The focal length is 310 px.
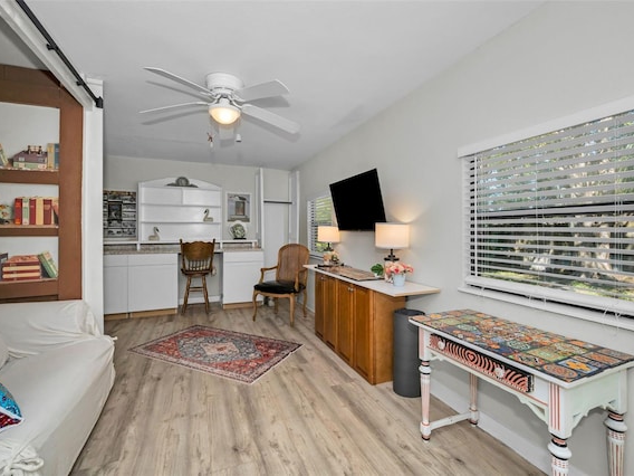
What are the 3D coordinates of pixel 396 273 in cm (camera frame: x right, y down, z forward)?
(68, 30, 263)

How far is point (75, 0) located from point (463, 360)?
296cm

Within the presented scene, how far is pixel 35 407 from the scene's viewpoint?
1.46 meters

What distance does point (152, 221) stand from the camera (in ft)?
17.1

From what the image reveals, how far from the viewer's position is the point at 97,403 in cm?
203

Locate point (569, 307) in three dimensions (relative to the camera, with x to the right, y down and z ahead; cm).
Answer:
(136, 38, 166)

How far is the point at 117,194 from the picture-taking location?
502 cm

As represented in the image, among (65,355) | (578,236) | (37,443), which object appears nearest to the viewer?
(37,443)

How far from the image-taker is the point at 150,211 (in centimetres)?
522

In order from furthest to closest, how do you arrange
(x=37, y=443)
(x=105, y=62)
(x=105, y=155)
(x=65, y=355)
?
1. (x=105, y=155)
2. (x=105, y=62)
3. (x=65, y=355)
4. (x=37, y=443)

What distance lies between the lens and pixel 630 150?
144cm

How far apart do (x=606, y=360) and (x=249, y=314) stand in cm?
431

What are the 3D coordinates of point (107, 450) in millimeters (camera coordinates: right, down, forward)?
(-1277, 1297, 1859)

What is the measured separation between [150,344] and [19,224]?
186 cm

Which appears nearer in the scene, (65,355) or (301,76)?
(65,355)

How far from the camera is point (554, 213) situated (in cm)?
176

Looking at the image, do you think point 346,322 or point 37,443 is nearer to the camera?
point 37,443

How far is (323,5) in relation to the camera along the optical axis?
1.75 metres

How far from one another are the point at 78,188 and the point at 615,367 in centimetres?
357

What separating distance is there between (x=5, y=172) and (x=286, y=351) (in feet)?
9.50

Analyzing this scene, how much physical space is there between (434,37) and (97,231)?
3012mm

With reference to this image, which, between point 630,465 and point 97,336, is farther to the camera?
point 97,336

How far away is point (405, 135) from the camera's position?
2905 mm
